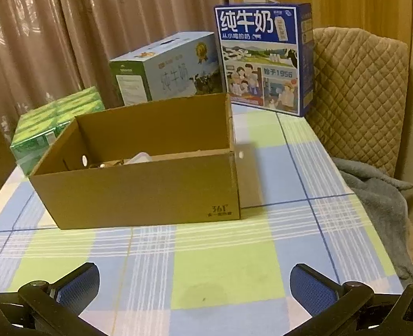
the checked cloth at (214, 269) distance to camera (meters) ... 0.387
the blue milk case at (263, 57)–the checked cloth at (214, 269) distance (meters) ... 0.508
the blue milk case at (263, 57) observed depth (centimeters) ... 66.4
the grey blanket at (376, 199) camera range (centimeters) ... 72.7
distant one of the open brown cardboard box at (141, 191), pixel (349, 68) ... pixel (349, 68)
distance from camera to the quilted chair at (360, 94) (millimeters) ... 766
